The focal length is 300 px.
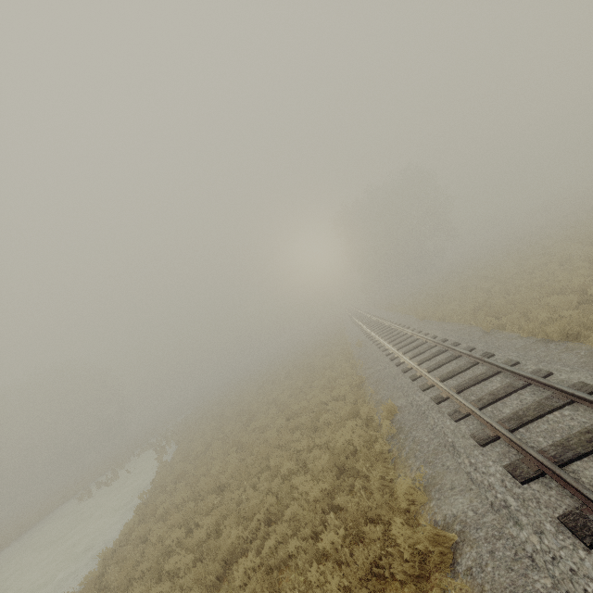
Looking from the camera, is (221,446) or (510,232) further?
(510,232)

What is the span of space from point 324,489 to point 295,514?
1.14 m

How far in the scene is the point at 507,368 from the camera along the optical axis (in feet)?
25.4

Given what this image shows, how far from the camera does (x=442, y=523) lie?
5055 mm

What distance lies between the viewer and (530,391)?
6.77 meters

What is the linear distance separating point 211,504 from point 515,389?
32.8ft

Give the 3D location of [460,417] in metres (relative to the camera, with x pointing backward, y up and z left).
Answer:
(-7.11, -2.90, -3.94)

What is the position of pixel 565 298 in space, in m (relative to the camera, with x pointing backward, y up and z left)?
(-11.47, -0.09, -10.41)

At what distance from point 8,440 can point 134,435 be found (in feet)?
57.4

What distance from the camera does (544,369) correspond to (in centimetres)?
729

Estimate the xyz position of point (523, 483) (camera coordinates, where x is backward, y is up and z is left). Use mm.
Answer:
(-4676, -2944, -3573)

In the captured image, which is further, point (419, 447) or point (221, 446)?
point (221, 446)

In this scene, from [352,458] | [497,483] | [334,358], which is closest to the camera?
[497,483]

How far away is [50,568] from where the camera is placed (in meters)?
15.4

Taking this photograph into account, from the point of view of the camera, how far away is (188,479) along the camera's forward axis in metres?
14.6

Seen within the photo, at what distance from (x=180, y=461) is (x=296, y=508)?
14132mm

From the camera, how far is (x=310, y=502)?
7.73 meters

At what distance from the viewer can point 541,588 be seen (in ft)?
11.5

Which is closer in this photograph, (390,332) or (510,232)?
(390,332)

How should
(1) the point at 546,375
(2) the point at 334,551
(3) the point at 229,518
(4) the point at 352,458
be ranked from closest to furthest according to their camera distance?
(2) the point at 334,551 → (1) the point at 546,375 → (4) the point at 352,458 → (3) the point at 229,518
